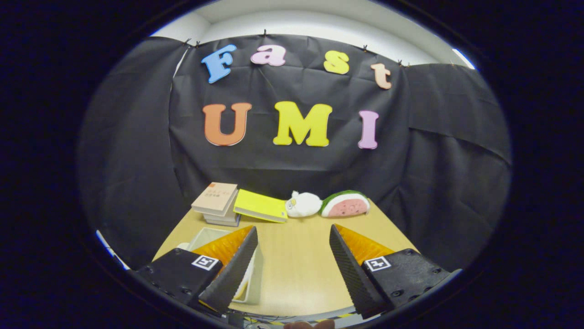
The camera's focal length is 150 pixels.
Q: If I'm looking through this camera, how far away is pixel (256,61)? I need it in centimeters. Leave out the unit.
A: 63.8
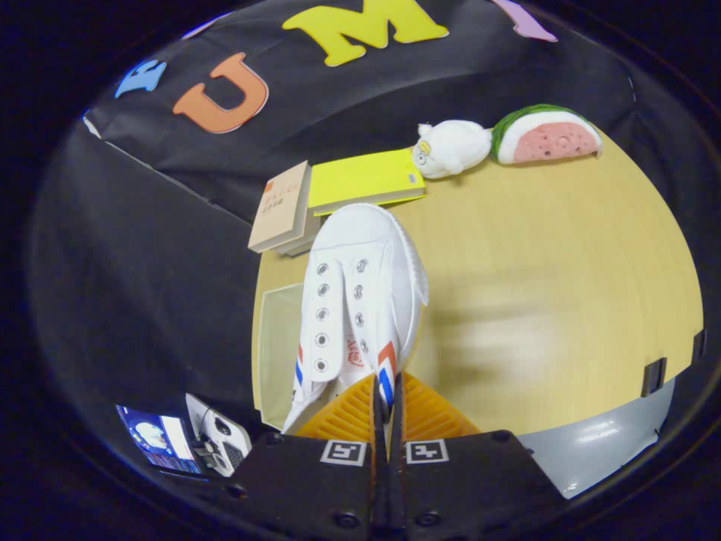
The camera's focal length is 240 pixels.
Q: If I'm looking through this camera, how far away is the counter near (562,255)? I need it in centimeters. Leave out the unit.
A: 30.5
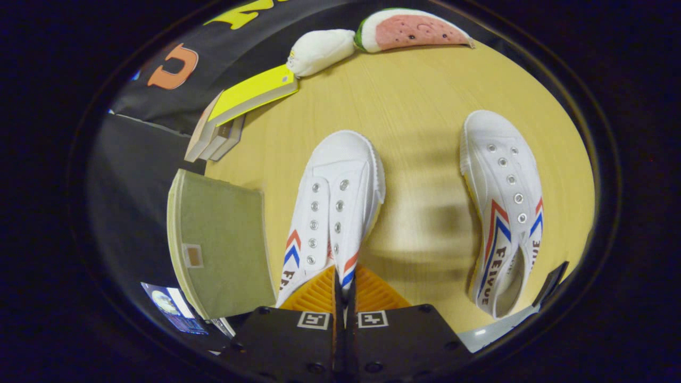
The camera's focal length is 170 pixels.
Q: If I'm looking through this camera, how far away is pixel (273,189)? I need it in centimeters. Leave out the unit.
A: 27.8
